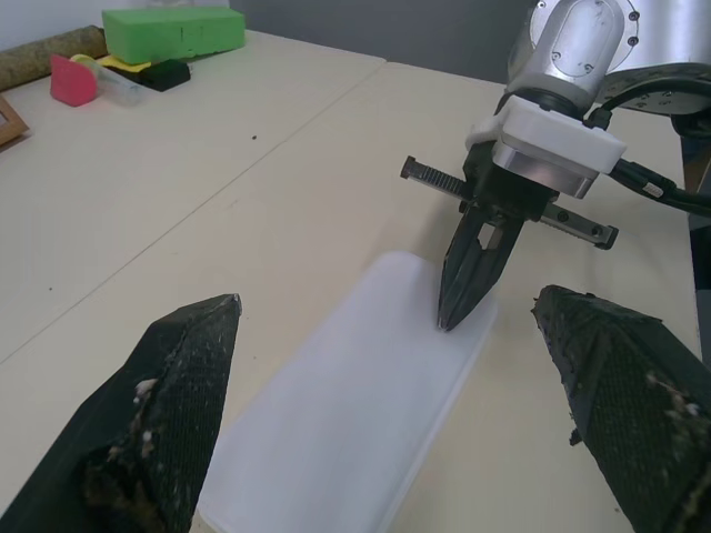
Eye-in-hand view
For this image, determine the depth of the spot at pixel (364, 470). No need to be exact.
225mm or so.
For this image, determine the depth of the spot at pixel (400, 214). No need to be exact.
374mm or so.
For this image, determine the depth of the spot at pixel (148, 61). No need to be exact.
565mm or so.
For this image, determine the depth of the spot at pixel (623, 275). No need to be exact.
329mm or so.
